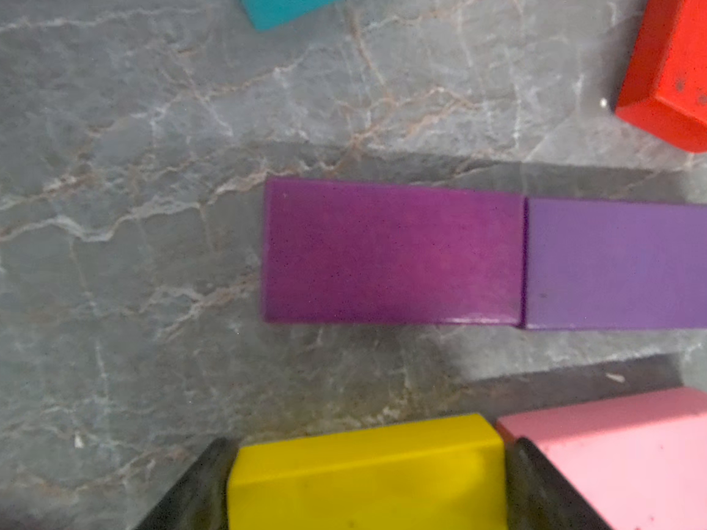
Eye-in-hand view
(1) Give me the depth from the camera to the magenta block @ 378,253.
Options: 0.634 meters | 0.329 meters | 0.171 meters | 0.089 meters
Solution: 0.089 meters
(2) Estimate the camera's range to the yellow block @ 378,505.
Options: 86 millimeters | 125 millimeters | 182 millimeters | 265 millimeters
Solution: 86 millimeters
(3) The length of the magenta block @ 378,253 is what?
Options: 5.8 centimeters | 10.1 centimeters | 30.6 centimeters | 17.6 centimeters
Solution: 5.8 centimeters
